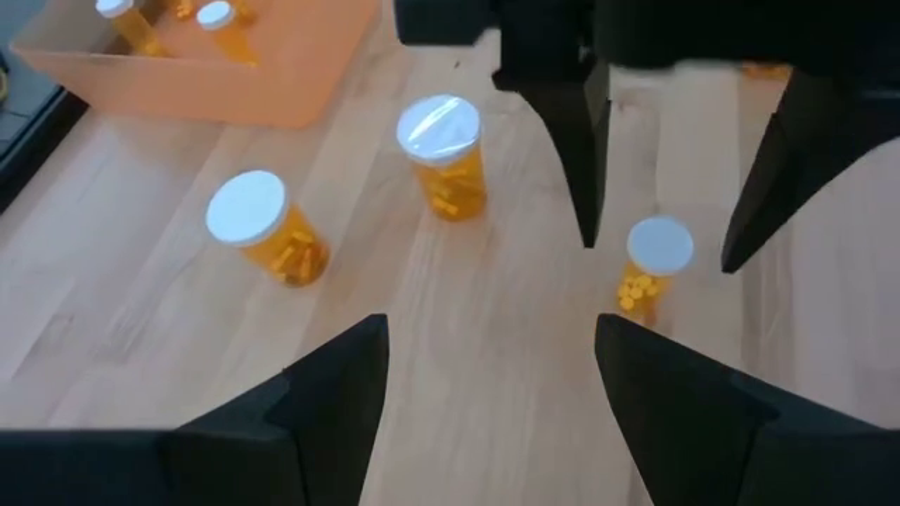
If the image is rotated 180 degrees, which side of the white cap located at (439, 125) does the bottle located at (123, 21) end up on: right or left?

right

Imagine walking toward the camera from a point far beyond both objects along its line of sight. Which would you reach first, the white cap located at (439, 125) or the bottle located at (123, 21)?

the bottle

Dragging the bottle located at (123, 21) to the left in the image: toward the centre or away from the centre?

away from the centre

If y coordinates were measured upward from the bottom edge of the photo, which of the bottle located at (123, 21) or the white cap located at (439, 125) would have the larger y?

the bottle

